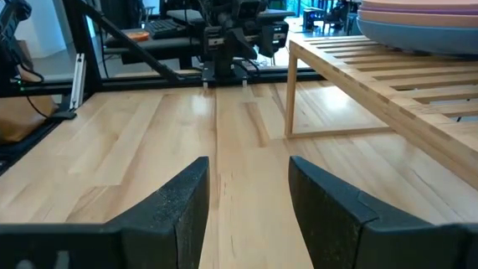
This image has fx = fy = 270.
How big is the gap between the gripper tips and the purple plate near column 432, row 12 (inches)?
10.3 inches

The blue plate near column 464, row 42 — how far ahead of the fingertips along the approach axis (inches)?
6.5 inches

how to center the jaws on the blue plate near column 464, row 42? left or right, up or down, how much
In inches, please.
8.3 inches right and 1.4 inches up

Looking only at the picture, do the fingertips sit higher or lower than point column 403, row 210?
higher

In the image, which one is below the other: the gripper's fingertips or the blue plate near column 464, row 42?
the gripper's fingertips

